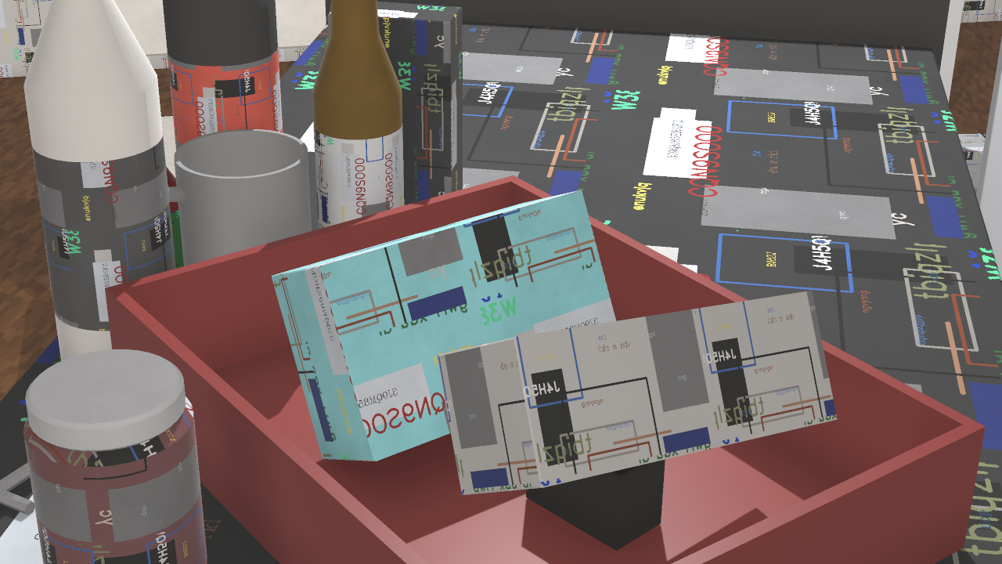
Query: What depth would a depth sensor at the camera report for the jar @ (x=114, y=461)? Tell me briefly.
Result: Close to 704 mm.
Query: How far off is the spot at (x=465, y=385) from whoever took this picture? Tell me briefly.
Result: It's 720 mm away.
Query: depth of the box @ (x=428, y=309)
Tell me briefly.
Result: Depth: 844 mm.
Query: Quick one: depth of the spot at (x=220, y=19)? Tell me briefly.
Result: Maybe 1020 mm.
